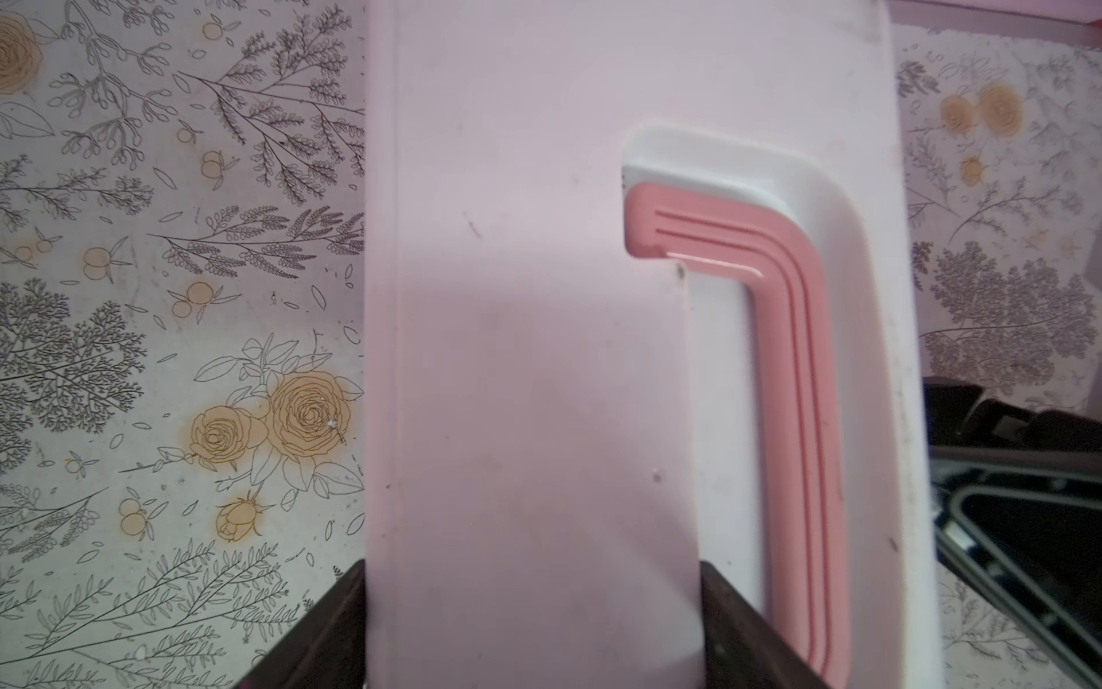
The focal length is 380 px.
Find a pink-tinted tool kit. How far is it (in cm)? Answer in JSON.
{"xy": [640, 357], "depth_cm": 8.7}
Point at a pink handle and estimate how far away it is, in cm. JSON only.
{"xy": [736, 240], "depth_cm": 9.5}
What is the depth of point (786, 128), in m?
0.095
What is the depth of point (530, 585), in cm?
8.3
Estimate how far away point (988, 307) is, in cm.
26.8
